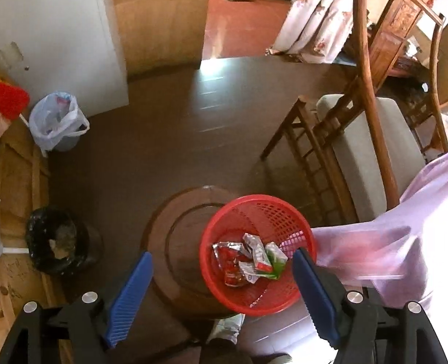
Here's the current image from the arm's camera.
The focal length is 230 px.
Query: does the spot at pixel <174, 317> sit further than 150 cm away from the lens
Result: No
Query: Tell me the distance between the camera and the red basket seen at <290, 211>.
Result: About 39.9 cm
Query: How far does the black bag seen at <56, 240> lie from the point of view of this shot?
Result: About 70.9 cm
